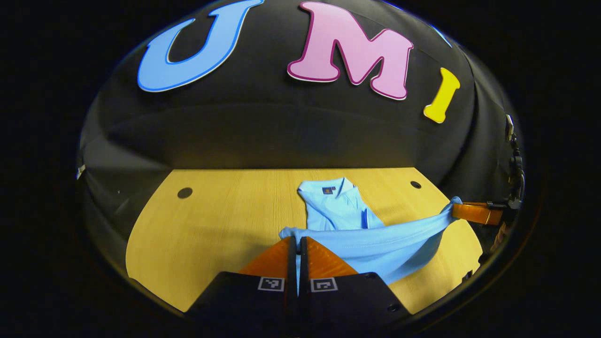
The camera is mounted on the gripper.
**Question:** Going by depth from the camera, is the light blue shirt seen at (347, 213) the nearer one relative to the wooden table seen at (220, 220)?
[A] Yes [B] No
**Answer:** [B]

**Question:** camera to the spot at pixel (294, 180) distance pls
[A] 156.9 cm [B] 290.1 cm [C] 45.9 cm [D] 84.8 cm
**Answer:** [C]

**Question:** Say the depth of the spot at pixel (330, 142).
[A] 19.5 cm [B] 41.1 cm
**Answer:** [B]

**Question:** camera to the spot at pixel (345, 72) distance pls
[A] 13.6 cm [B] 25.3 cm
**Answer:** [B]

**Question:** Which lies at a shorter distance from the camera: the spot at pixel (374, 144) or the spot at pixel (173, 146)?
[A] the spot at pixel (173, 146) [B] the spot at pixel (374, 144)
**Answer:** [A]

